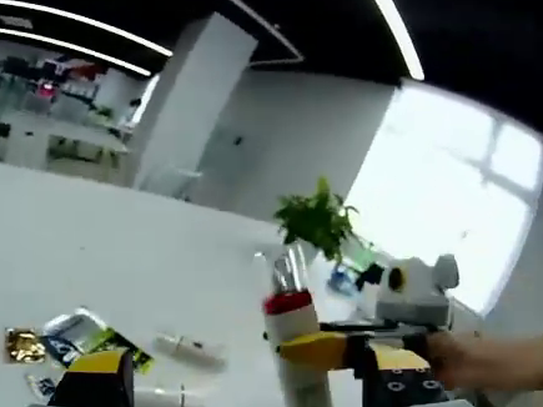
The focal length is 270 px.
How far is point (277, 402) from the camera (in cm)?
38.4
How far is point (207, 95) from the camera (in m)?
2.593
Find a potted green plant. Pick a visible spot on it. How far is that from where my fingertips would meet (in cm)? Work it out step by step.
Where the fingertips would meet: at (235, 340), depth ≈ 12.4 cm
Potted green plant: at (316, 219), depth ≈ 105.7 cm
Ahead = object depth − fingertip depth = 105.7 − 12.4 = 93.3 cm
Right of the fingertips ≈ 31.3 cm
Down from the fingertips ≈ -13.1 cm
Straight-line distance = √(ahead² + right² + down²) = √(93.3² + 31.3² + (-13.1)²) = 99.3 cm
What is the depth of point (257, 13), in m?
2.029
